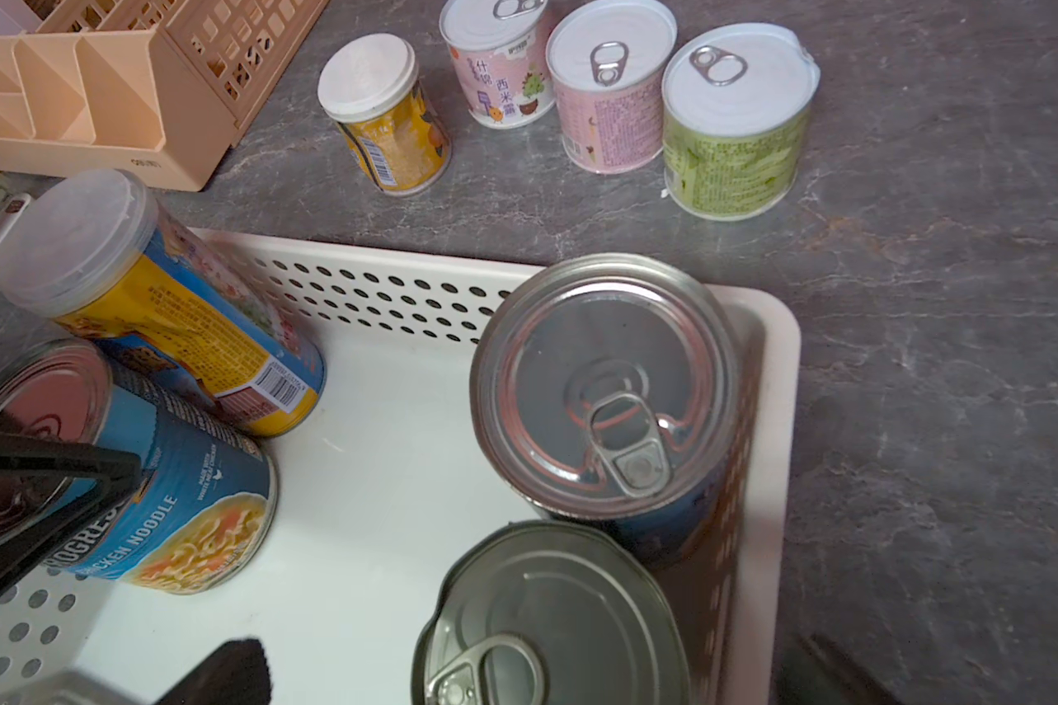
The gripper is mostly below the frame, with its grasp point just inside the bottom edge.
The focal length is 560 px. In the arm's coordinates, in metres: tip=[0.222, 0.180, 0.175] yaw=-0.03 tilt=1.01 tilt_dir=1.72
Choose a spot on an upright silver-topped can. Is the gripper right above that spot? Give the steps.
Upright silver-topped can: pixel (555, 687)
Spot straight below the gripper: (577, 683)
Offset right in the picture: about -0.006 m
Offset up in the picture: about -0.001 m
Picture right, in the arm's axes = (cos(yaw), sin(yaw)) = (cos(-0.03), sin(-0.03)) = (1.000, -0.030)
Picture up, in the arm's axes = (-sin(yaw), cos(yaw)) = (0.030, 1.000)
Move = offset right * picture right + offset up * picture up = -0.006 * (1.000, -0.030) + (-0.001) * (0.030, 1.000) = (-0.006, -0.001) m
New position = tip + move = (0.222, 0.180) + (-0.006, -0.001) = (0.216, 0.179) m
Length of the move = sqrt((-0.006)^2 + (-0.001)^2) = 0.006 m
Lined up (within 0.02 m)? 0.006 < 0.02, so yes
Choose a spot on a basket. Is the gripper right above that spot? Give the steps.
Basket: pixel (781, 387)
Spot straight below the gripper: (577, 683)
Offset right in the picture: about 0.070 m
Offset up in the picture: about 0.082 m
Picture right, in the arm's axes = (cos(yaw), sin(yaw)) = (cos(-0.03), sin(-0.03)) = (1.000, -0.030)
Picture up, in the arm's axes = (-sin(yaw), cos(yaw)) = (0.030, 1.000)
Move = offset right * picture right + offset up * picture up = 0.070 * (1.000, -0.030) + 0.082 * (0.030, 1.000) = (0.072, 0.080) m
New position = tip + move = (0.222, 0.180) + (0.072, 0.080) = (0.294, 0.260) m
Length of the move = sqrt(0.072^2 + 0.080^2) = 0.108 m
Lined up (within 0.02 m)? 0.108 >= 0.02, so no
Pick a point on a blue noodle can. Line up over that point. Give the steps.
Blue noodle can: pixel (176, 498)
Spot straight below the gripper: (577, 683)
Offset right in the picture: about -0.179 m
Offset up in the picture: about 0.066 m
Picture right, in the arm's axes = (cos(yaw), sin(yaw)) = (cos(-0.03), sin(-0.03)) = (1.000, -0.030)
Picture up, in the arm's axes = (-sin(yaw), cos(yaw)) = (0.030, 1.000)
Move = offset right * picture right + offset up * picture up = -0.179 * (1.000, -0.030) + 0.066 * (0.030, 1.000) = (-0.177, 0.071) m
New position = tip + move = (0.222, 0.180) + (-0.177, 0.071) = (0.045, 0.251) m
Length of the move = sqrt((-0.177)^2 + 0.071^2) = 0.191 m
Lined up to begin with (within 0.02 m)? 0.191 >= 0.02, so no
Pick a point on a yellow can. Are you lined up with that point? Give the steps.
Yellow can: pixel (176, 308)
Spot straight below the gripper: (577, 683)
Offset right in the picture: about -0.170 m
Offset up in the picture: about 0.134 m
Picture right, in the arm's axes = (cos(yaw), sin(yaw)) = (cos(-0.03), sin(-0.03)) = (1.000, -0.030)
Picture up, in the arm's axes = (-sin(yaw), cos(yaw)) = (0.030, 1.000)
Move = offset right * picture right + offset up * picture up = -0.170 * (1.000, -0.030) + 0.134 * (0.030, 1.000) = (-0.166, 0.139) m
New position = tip + move = (0.222, 0.180) + (-0.166, 0.139) = (0.056, 0.319) m
Length of the move = sqrt((-0.166)^2 + 0.139^2) = 0.217 m
Lined up (within 0.02 m)? 0.217 >= 0.02, so no
